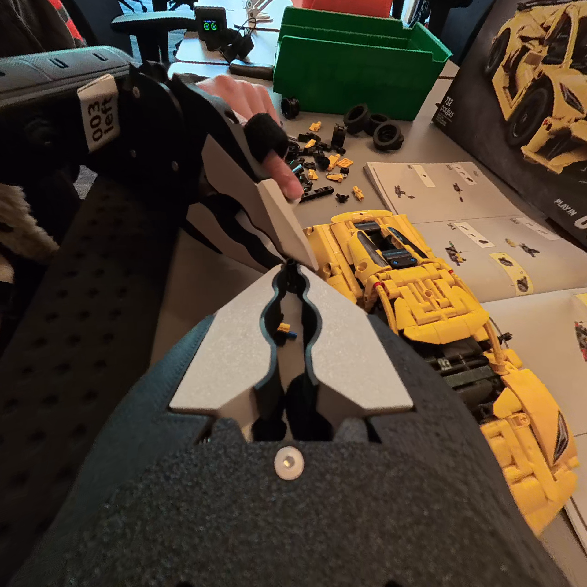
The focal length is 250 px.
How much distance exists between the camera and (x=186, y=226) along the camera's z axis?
193mm

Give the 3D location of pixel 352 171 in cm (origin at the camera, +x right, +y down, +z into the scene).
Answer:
(9.0, -18.8, 38.0)

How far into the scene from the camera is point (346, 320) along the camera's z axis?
9.3 cm

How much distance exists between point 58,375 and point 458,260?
1.218 feet

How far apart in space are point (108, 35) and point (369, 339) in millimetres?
1240

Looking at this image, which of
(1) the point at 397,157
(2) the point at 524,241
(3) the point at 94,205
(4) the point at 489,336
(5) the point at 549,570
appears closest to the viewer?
(5) the point at 549,570

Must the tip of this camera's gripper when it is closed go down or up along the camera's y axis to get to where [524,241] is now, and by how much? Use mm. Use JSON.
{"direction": "up", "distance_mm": 47}

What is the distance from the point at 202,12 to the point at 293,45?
1.455ft

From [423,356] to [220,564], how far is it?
178 millimetres

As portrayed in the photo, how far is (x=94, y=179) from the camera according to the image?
1.028ft

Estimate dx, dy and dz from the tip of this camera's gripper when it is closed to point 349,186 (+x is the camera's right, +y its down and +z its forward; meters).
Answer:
(0.083, -0.140, 0.206)

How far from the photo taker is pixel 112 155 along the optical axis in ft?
0.972

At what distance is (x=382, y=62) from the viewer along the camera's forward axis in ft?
1.339

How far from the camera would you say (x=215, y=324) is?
91mm

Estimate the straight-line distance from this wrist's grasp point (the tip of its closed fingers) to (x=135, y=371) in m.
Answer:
0.144

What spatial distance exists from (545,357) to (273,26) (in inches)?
42.57

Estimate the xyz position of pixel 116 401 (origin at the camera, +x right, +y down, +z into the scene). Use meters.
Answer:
(-0.122, 0.075, 0.170)

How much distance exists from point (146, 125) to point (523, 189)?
491 millimetres

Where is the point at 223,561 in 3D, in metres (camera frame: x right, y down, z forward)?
(-0.011, 0.042, 0.038)

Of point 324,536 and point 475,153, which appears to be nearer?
point 324,536

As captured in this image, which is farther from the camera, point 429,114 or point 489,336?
point 429,114

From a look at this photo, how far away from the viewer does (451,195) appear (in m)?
0.359

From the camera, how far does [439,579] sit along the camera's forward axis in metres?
0.037

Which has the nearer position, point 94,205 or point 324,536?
point 324,536

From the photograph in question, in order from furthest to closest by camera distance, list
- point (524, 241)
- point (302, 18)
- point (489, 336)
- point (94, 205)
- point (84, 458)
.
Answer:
1. point (302, 18)
2. point (524, 241)
3. point (94, 205)
4. point (489, 336)
5. point (84, 458)

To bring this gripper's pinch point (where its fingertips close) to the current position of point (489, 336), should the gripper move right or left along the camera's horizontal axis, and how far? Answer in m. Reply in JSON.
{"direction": "right", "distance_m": 0.143}

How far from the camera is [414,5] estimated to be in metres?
3.036
